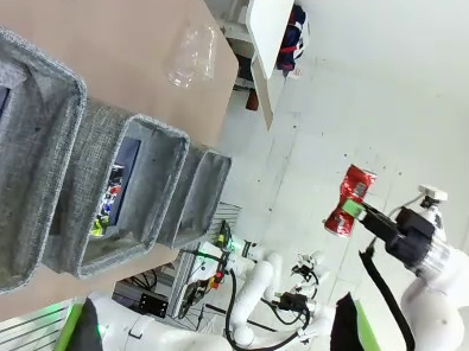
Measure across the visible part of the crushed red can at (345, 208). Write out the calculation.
Physical span ≈ 12.1 cm
Endpoints: (335, 234), (363, 169)
Span in the image = √((363 − 335)² + (234 − 169)²) = 71 px
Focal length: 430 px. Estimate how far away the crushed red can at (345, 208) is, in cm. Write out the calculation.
Distance = focal length × physical span / span in the image = 430 × 12.1 / 71 = 73.3 cm
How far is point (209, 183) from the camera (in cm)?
111.4
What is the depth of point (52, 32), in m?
0.44
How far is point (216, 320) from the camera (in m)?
2.75
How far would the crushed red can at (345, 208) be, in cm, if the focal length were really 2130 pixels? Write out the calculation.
Distance = focal length × physical span / span in the image = 2130 × 12.1 / 71 = 363.0 cm
